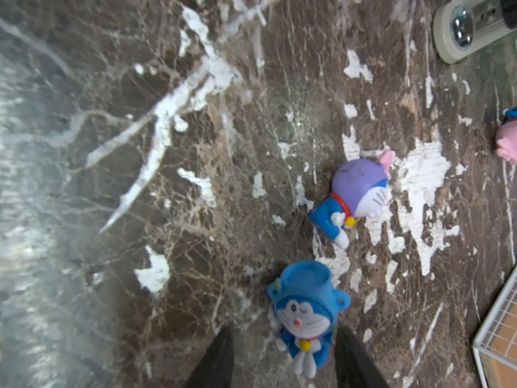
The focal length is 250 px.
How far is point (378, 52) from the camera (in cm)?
15.2
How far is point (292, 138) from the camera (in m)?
0.13
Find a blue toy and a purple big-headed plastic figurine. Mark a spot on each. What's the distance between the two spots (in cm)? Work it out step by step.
Blue toy: at (307, 303), depth ≈ 10.3 cm
Purple big-headed plastic figurine: at (359, 198), depth ≈ 11.7 cm
Difference across the image ≈ 4.8 cm
Depth difference = 11.7 - 10.3 = 1.4 cm
Total distance = √(difference across the image² + depth difference²) = √(4.8² + 1.4²) = 5.0 cm
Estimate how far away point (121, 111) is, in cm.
9.3
